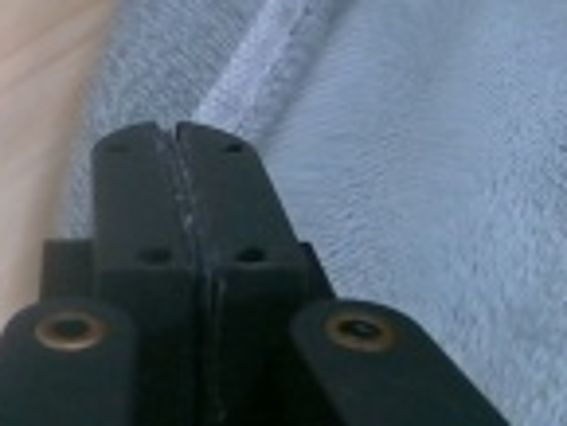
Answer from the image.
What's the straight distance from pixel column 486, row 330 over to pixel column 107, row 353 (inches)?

Just about 4.8 in.

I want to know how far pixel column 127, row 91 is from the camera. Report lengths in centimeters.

Roughly 13.6 cm.

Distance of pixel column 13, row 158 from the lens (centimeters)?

Close to 14.3 cm.

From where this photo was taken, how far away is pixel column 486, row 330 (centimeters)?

About 17.8 cm from the camera.

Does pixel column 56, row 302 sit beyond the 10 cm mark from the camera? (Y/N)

N.

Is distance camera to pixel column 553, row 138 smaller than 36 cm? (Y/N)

Y.

